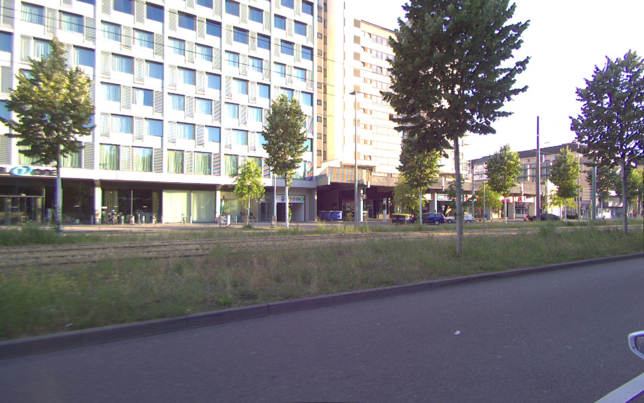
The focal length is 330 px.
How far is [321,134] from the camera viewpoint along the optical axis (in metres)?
56.5

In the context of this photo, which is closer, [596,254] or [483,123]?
[483,123]

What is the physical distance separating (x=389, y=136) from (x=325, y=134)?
47.0 feet

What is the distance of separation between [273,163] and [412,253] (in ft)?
34.5

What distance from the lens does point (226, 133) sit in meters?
37.0

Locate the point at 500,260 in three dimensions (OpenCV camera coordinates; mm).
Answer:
(4232, 1299, 7946)

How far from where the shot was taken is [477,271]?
668cm

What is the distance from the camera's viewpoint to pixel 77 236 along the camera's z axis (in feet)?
39.8

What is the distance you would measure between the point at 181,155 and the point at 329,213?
65.8 ft

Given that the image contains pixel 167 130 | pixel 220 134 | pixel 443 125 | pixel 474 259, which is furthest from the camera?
pixel 220 134

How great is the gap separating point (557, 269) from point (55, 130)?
57.9 feet

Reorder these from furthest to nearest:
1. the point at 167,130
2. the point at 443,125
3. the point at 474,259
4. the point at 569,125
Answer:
the point at 167,130, the point at 569,125, the point at 443,125, the point at 474,259

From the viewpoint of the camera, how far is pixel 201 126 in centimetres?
3592

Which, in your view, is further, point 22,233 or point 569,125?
point 569,125

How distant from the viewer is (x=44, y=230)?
38.2ft

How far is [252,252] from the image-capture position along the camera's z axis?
8.18 meters

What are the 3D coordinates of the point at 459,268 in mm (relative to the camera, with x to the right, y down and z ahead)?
(2797, 1283, 6845)

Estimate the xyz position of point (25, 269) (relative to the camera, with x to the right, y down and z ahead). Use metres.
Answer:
(-5.43, 1.14, 5.99)

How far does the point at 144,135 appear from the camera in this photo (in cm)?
3293

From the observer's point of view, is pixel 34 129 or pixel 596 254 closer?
pixel 596 254

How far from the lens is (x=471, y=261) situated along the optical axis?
24.7 ft

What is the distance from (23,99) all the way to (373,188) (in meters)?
46.4

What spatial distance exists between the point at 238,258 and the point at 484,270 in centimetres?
540
